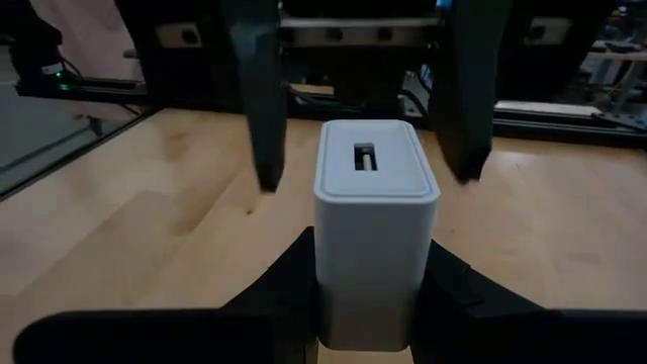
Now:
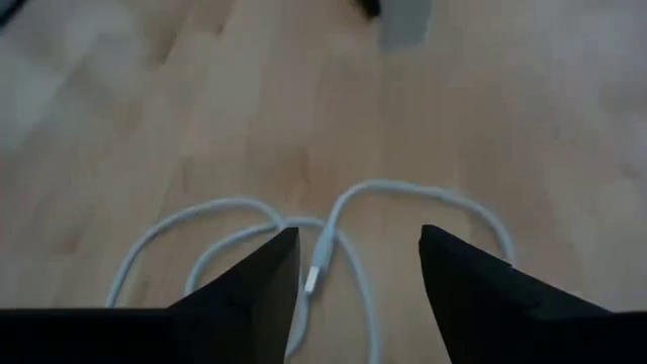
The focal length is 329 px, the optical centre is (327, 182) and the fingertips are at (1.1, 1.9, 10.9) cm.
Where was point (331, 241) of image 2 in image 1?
out of view
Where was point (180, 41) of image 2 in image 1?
[212, 212]
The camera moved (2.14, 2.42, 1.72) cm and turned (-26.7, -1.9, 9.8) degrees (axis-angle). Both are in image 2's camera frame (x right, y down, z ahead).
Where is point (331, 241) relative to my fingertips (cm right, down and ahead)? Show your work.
Match in image 1: out of view, so can't triangulate
Depth by eye ≈ 16.5 cm
Right of the camera = (x - centre x) * depth / focal length = (331 - 327) * 16.5 / 329 = 0.2 cm
Down from the camera = (y - centre y) * depth / focal length = (241 - 182) * 16.5 / 329 = 3.0 cm
From the fingertips = (right, down, depth) - fingertips = (0.2, 3.0, 16.5) - (1.1, 1.9, 10.9) = (-0.9, 1.1, 5.6) cm
Between the fingers? no
